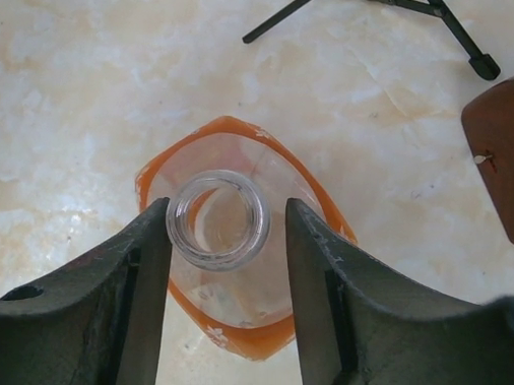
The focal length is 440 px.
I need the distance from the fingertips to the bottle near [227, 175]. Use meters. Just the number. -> 0.011
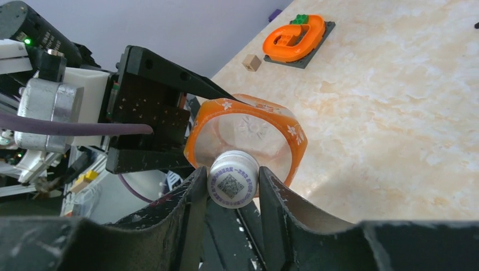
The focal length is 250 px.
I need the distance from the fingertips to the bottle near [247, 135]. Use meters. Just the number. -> 0.044
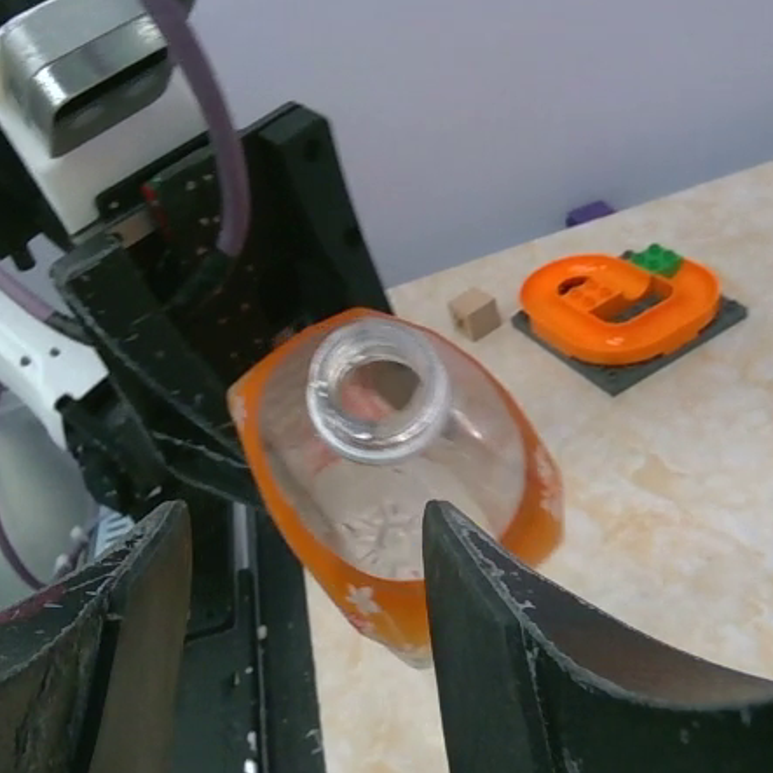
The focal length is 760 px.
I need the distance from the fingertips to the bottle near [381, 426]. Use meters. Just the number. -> 0.028
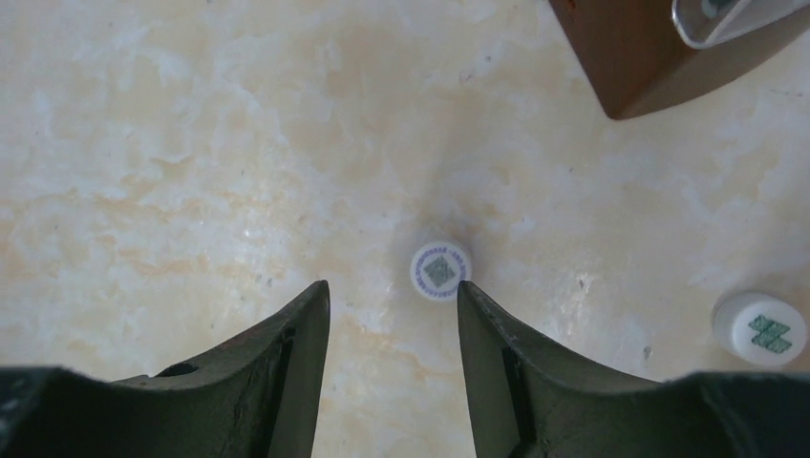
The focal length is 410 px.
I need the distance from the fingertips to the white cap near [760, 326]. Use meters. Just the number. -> 0.159
